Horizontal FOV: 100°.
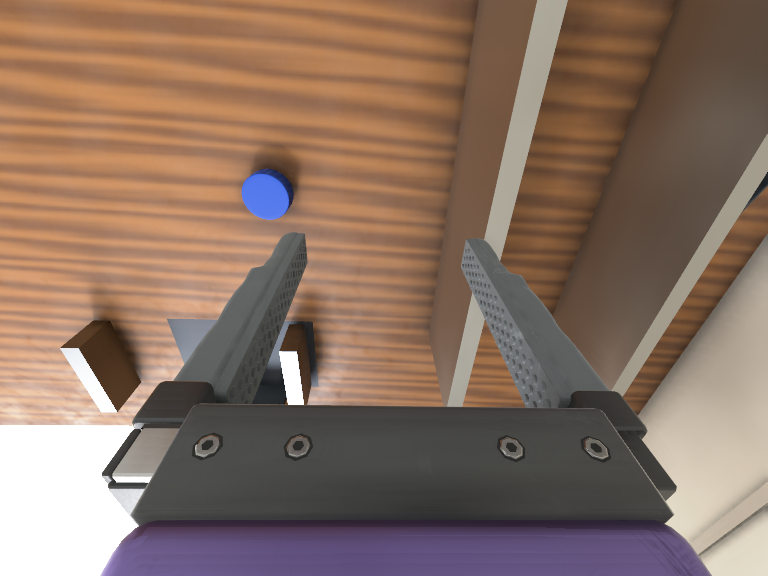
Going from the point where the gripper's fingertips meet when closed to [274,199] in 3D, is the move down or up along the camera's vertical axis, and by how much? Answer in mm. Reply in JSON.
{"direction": "up", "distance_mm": 64}

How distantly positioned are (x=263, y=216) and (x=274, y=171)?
0.044 metres

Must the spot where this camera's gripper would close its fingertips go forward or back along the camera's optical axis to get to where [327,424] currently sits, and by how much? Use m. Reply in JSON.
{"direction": "back", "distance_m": 0.108}

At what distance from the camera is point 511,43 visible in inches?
7.30

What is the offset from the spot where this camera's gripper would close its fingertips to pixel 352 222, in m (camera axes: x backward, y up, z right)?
(-0.172, 0.050, -0.034)

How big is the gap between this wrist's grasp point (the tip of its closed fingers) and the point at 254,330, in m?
0.087

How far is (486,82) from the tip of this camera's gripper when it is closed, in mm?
155

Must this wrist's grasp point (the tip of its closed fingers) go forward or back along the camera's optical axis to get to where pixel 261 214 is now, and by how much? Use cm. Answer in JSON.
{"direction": "forward", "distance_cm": 14.5}

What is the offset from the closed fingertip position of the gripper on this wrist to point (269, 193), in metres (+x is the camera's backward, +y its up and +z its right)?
(-0.135, 0.069, -0.108)

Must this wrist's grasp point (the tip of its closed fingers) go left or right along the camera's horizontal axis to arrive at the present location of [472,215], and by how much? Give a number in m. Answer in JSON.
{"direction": "right", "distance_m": 0.068}

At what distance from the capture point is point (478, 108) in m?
0.242

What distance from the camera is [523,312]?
4.28 inches

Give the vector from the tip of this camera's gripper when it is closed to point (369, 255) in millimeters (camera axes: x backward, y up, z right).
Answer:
(-193, 17, -17)

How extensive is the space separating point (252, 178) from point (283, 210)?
3.8cm

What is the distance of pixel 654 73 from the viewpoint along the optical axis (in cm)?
26.9

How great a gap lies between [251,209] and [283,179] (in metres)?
0.042

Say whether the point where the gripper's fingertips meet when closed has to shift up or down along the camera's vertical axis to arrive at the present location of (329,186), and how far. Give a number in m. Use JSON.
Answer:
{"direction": "up", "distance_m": 0.081}

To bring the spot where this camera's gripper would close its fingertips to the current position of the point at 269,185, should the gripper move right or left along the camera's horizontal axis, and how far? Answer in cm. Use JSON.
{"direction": "left", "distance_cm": 10.7}

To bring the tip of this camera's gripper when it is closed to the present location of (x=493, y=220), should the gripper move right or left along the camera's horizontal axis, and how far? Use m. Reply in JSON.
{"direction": "right", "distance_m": 0.073}

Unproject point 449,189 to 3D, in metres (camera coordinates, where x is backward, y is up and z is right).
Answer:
(-0.323, 0.099, 0.066)
